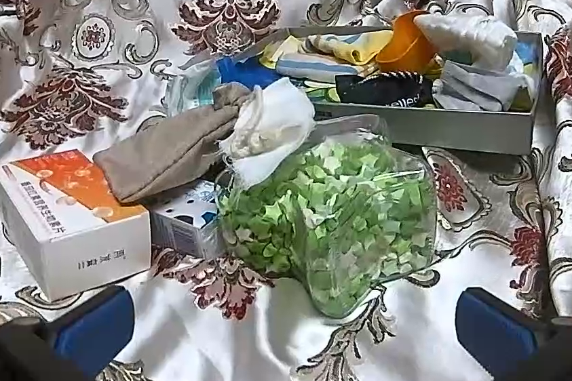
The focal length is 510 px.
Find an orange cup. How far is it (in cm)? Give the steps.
Position in the image: (408, 51)
Edges: (392, 35), (434, 57)
Size in pixels = √((434 - 392)² + (57 - 35)²) = 47 px
Actual size ≈ 5.0 cm
Distance = focal length × actual size / size in pixels = 510 × 5.0 / 47 = 54.3 cm
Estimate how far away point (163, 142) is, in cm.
38.1
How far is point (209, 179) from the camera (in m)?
0.380
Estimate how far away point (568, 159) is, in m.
0.308
